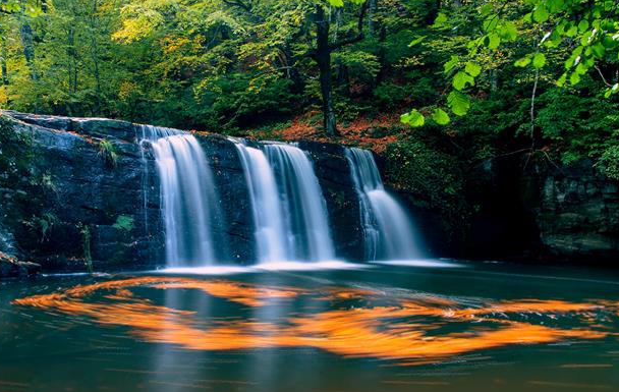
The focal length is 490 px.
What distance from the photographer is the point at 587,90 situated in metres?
14.3

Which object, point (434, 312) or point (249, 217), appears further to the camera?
point (249, 217)

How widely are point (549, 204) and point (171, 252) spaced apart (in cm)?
1009

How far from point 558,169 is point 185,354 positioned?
12308mm

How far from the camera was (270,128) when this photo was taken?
65.4 feet

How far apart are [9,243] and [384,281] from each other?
7.53 meters

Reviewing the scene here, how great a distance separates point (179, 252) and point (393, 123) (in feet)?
32.4

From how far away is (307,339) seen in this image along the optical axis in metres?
5.12

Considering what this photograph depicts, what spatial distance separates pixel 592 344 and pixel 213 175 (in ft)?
30.6

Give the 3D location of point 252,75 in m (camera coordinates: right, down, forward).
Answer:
(-2.39, -4.97, 20.20)

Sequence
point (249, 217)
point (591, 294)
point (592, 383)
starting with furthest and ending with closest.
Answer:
point (249, 217) → point (591, 294) → point (592, 383)

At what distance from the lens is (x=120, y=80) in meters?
19.6

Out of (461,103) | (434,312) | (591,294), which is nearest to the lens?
(461,103)

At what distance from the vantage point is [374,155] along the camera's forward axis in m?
15.6

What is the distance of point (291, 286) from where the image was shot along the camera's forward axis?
9.04 m

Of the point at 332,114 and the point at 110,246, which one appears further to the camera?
the point at 332,114

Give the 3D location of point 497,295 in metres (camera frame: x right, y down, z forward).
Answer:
(3.02, 1.62, 8.40)

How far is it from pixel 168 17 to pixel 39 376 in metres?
18.7

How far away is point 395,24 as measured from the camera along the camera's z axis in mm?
20856

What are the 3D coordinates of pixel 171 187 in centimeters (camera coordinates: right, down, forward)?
(-341, -20, 1183)

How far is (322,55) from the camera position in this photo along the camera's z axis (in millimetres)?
17146

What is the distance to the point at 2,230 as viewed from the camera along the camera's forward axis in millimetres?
9354

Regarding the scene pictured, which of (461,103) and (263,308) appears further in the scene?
(263,308)
